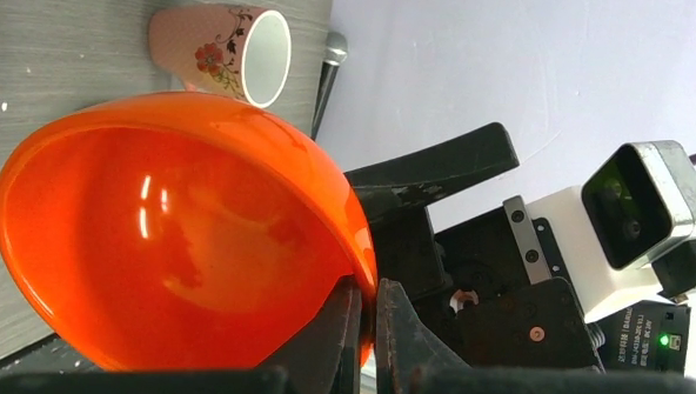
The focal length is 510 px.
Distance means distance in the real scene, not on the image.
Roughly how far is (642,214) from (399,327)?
0.141 metres

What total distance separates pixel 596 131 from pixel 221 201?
0.694m

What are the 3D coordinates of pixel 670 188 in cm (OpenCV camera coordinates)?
(12.1, -0.3, 18.3)

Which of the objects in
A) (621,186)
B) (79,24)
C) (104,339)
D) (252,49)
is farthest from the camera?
(252,49)

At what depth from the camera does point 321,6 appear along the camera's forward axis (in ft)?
2.464

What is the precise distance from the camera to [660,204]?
181mm

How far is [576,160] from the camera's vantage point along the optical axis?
75.0 cm

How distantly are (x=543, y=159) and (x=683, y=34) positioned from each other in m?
0.245

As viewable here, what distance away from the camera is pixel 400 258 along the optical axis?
24.4cm

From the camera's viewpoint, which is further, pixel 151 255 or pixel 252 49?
pixel 252 49

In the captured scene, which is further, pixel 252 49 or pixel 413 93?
pixel 413 93

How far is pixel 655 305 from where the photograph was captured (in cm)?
24.7

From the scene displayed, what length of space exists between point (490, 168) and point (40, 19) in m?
0.317

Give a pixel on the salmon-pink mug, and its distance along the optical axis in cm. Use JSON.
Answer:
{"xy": [223, 48], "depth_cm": 40.8}

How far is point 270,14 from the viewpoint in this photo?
431 millimetres

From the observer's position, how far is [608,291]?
8.21 inches

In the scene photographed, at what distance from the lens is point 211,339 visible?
0.183 metres

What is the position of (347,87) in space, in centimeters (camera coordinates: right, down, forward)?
(0.0, -18.1, 85.2)
